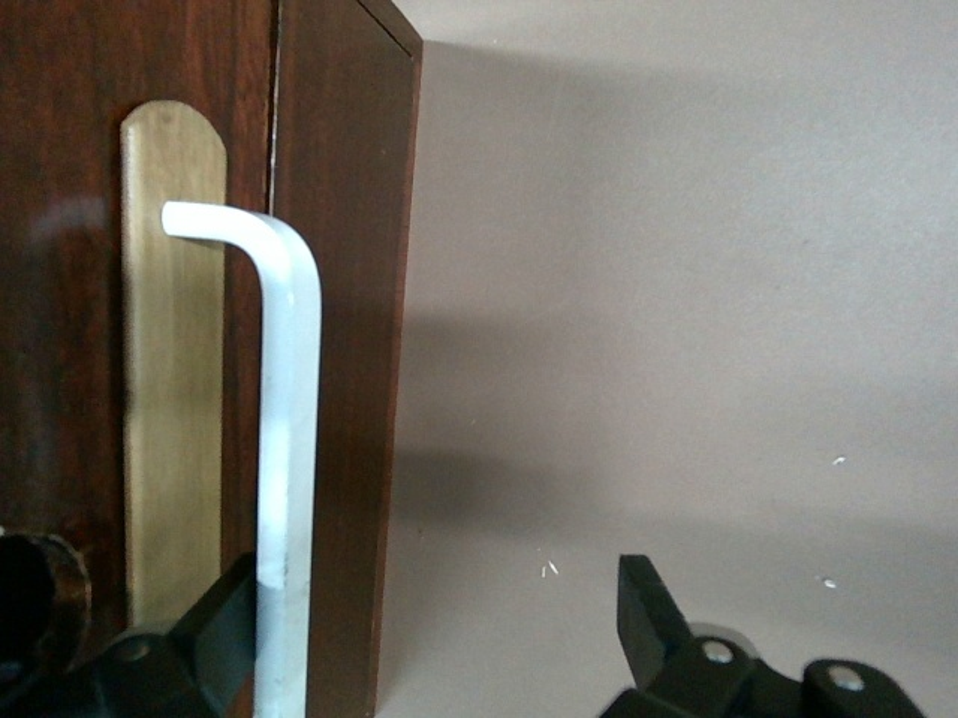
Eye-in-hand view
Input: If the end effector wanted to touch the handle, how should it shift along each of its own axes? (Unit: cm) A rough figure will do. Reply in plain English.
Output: 3 centimetres left, 9 centimetres up and 4 centimetres back, relative to the hand.
